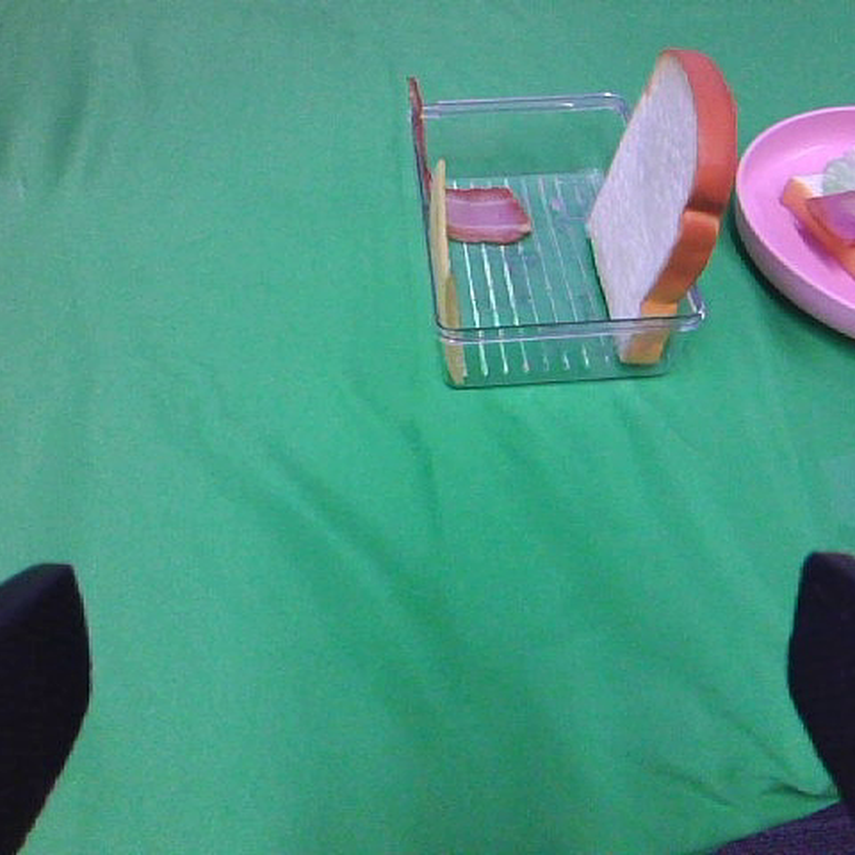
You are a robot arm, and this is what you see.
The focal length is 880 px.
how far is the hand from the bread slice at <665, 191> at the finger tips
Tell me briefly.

About 0.339 metres from the bread slice at <665, 191>.

